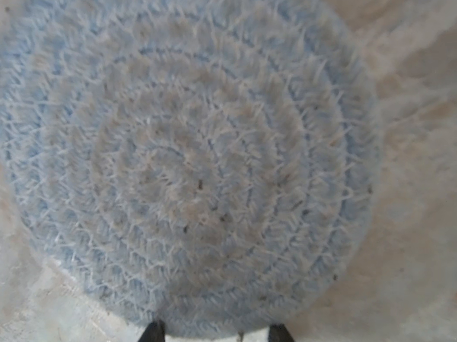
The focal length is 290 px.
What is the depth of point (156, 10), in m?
0.077
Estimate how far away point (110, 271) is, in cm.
10.0
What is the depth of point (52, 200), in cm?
9.7
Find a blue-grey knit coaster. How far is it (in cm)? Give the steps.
Position in the image: (182, 128)
Edges: (15, 198), (362, 63)
Size in the image = sqrt((362 - 15)**2 + (198 - 63)**2) = 372 px
True size ~ 11.3 cm
Depth = focal length * true size / size in the image = 290 * 11.3 / 372 = 8.8 cm
